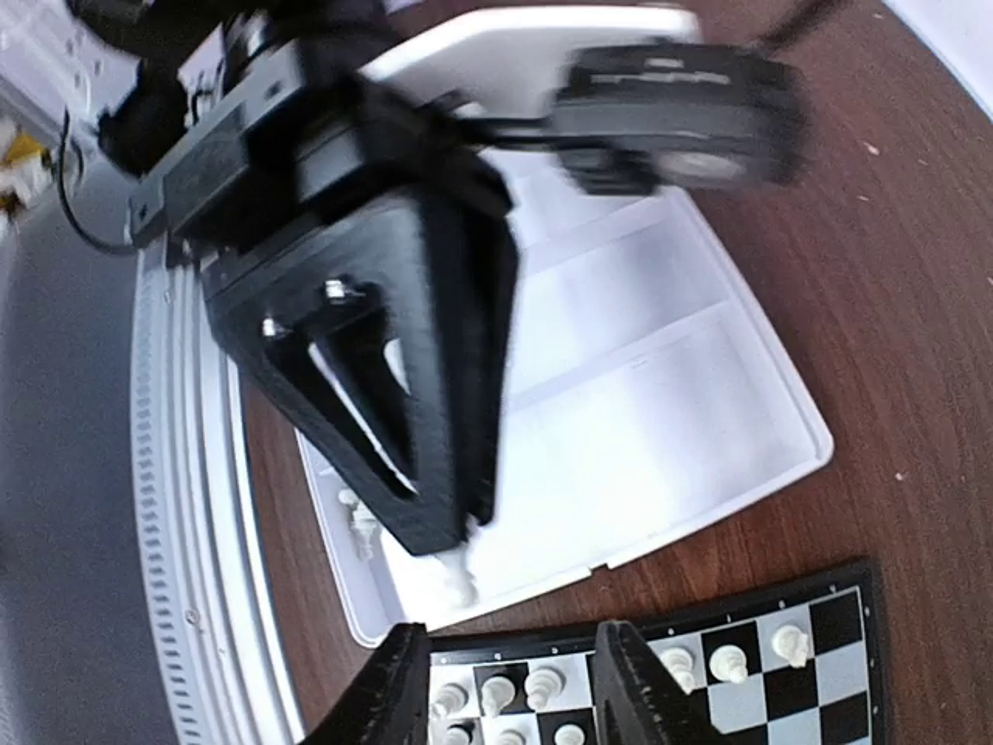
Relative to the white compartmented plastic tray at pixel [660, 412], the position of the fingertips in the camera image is lower.
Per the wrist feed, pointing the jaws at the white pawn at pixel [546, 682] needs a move down.
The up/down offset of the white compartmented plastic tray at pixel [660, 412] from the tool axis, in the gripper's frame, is 55mm down.
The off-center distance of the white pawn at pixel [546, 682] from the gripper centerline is 21mm to the right.
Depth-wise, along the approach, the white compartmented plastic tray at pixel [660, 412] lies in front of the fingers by 200mm.
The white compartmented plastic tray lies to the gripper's right.
